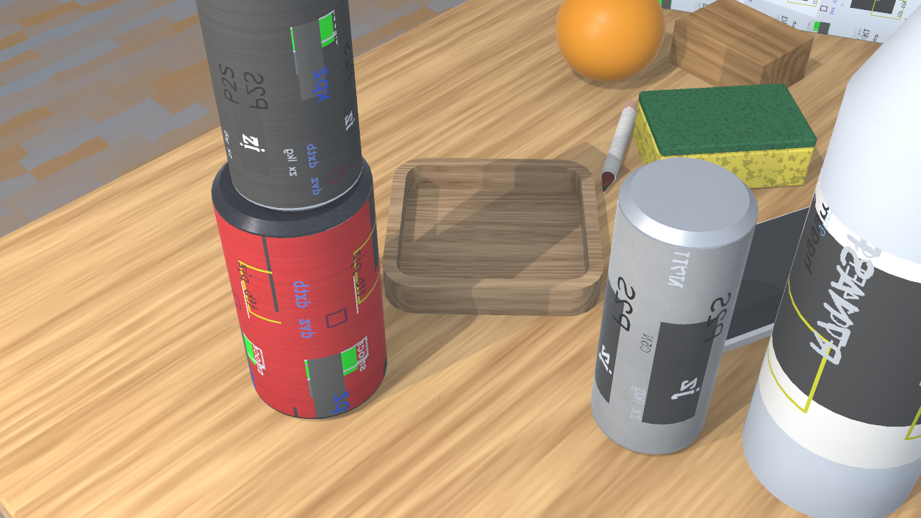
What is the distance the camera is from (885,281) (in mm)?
343

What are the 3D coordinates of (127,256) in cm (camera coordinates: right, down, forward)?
(-18.4, -0.1, 55.7)

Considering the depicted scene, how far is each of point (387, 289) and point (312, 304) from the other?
11.0 cm

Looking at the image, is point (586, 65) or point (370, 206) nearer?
point (370, 206)

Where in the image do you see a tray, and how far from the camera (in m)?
[493,237], 0.563 m

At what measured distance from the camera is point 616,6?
2.084 ft

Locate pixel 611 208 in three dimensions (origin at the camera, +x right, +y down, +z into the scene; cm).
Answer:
(8.8, -2.9, 58.5)

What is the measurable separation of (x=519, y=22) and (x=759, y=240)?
27.8cm

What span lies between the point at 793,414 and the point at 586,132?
0.278m

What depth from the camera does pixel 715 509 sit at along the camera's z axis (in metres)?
0.437

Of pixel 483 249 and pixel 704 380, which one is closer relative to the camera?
pixel 704 380

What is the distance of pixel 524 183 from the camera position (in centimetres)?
59.1

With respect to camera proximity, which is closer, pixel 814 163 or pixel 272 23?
pixel 272 23

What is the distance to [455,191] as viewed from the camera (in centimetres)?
59.3

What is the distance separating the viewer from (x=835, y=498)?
421 millimetres

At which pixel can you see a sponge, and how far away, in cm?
(729, 131), 58.1 cm

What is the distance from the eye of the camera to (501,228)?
568 millimetres

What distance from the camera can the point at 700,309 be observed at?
0.391 m

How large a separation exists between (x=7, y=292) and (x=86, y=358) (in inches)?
2.85
